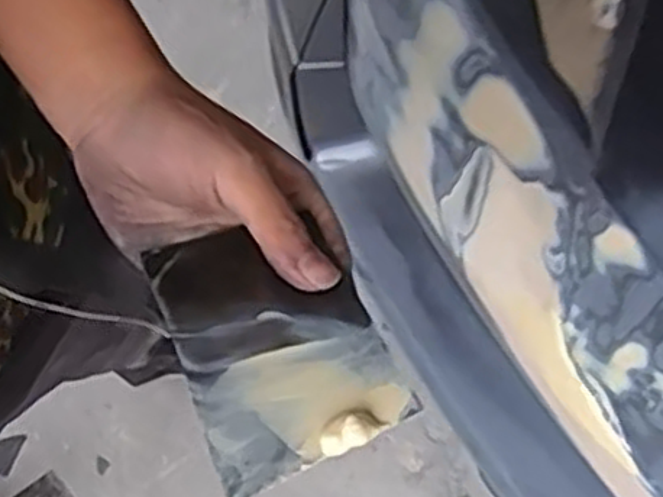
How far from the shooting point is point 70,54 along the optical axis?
0.389 m

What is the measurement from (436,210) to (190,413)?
2.346 feet

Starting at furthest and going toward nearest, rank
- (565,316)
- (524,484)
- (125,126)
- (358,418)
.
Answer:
(524,484) > (565,316) > (125,126) > (358,418)

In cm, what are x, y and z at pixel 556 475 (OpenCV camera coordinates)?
(18.2, 18.4, 77.6)

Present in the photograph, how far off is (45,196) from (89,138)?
0.179 metres

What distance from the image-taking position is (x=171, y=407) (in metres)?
1.303

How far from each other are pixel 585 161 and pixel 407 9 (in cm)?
17.4

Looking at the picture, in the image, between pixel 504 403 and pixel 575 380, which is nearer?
pixel 575 380

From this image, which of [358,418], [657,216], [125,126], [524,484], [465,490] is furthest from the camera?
[465,490]

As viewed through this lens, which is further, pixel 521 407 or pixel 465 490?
pixel 465 490

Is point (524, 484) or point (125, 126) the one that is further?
point (524, 484)

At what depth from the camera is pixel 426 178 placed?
68.6 cm

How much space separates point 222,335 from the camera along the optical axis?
1.200 feet

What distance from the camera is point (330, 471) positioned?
4.218 feet

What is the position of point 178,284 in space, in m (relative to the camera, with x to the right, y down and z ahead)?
(-0.064, 0.015, 0.388)

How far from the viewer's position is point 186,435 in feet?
4.256

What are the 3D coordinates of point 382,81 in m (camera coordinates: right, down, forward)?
(0.037, -0.121, 0.685)

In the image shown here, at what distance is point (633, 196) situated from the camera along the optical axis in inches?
17.05

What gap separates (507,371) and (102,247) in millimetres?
345

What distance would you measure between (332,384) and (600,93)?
7.75 inches

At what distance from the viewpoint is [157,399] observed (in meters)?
1.305

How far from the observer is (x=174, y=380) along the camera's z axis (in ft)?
4.346

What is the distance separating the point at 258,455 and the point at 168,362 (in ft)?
2.911
